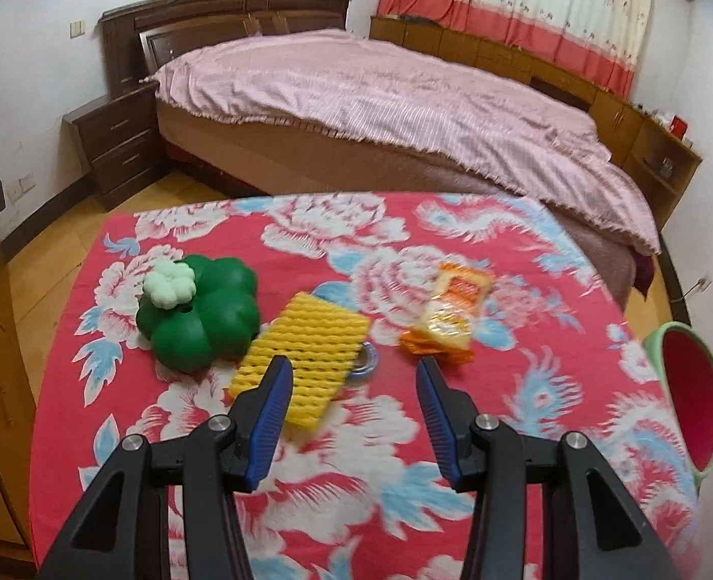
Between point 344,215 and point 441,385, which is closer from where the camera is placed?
point 441,385

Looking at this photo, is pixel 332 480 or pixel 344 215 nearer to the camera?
pixel 332 480

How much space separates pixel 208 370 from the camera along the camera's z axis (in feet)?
0.601

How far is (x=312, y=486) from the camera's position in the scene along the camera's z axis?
0.481 feet

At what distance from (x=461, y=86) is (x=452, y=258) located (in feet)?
4.140

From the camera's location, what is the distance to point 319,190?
838 millimetres

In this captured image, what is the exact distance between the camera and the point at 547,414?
181 millimetres

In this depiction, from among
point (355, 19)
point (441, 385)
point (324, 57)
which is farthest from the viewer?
point (355, 19)

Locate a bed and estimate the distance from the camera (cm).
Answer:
(387, 101), 74.3 cm

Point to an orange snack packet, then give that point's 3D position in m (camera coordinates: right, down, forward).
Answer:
(451, 313), at (0.065, 0.016, 0.206)

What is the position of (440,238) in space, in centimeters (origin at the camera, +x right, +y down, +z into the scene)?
(8.2, -5.0, 29.3)

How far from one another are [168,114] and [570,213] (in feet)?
4.792

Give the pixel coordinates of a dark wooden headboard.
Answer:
(220, 14)

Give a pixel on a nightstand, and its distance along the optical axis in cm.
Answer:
(114, 141), 94.4 cm

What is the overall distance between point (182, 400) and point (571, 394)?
27.9cm

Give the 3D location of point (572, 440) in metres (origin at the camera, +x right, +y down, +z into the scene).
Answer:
(0.059, 0.042, 0.063)

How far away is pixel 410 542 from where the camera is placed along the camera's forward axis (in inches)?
5.03

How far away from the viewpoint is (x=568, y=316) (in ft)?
0.796

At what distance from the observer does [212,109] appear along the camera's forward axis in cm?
87.7

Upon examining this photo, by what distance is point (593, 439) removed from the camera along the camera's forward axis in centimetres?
16.5

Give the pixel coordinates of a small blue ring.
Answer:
(366, 362)

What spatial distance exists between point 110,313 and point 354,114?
736mm

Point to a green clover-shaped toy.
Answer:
[205, 323]
